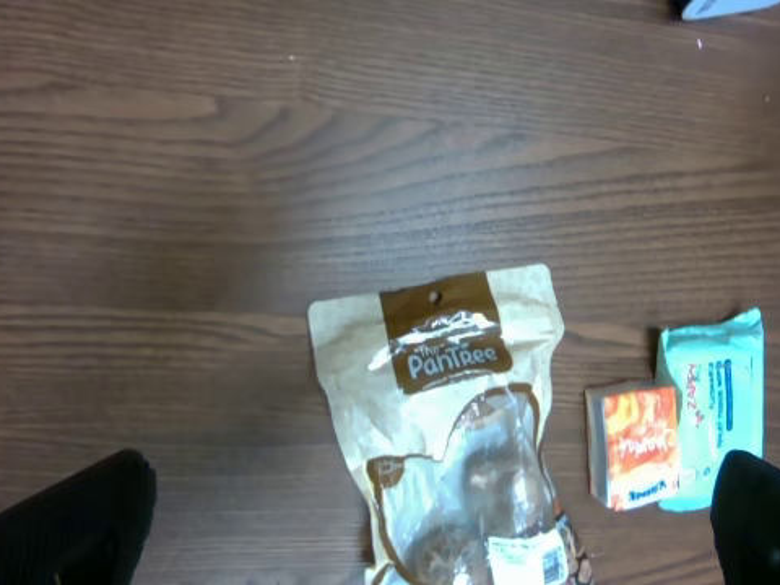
[request] would 4.4 inches of forward travel leave the gripper short of the snack packet at [431, 350]
[reply] yes
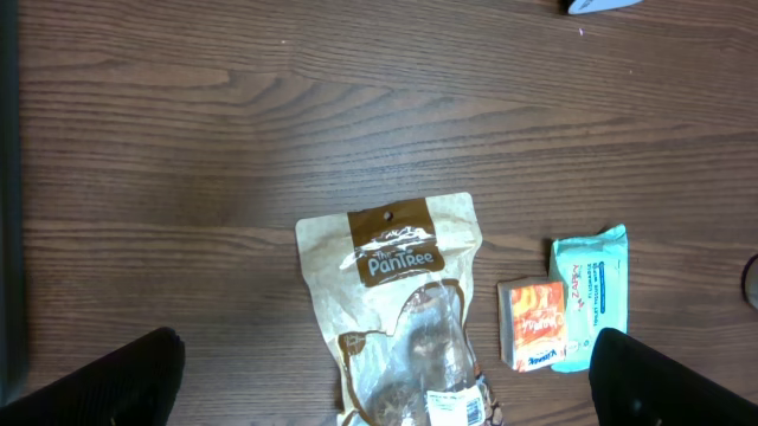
[request] would 4 inches of forward travel leave the gripper short of the snack packet at [385, 255]
[reply] yes
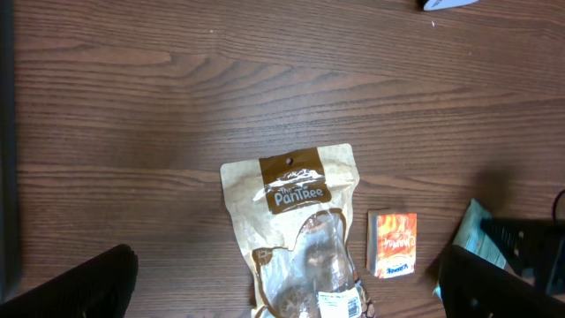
[request] would 20 inches of forward travel leave the gripper short of the beige PanTree pouch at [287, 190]
[reply] no
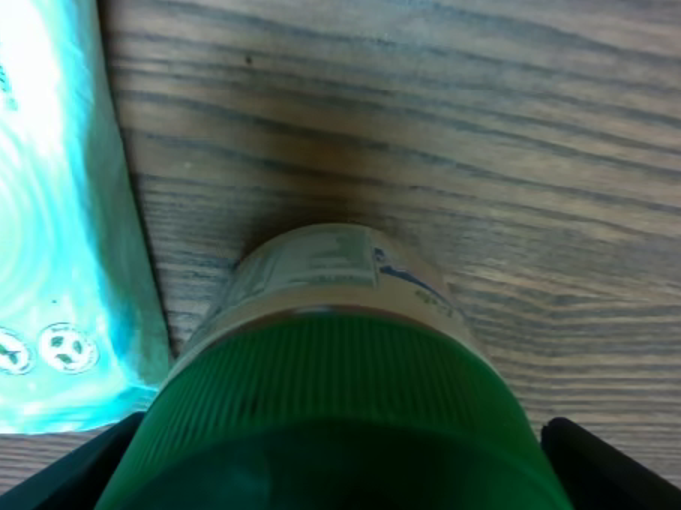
[request] would 0.49 inches of forward travel leave the gripper short of the bag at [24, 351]
[reply] yes
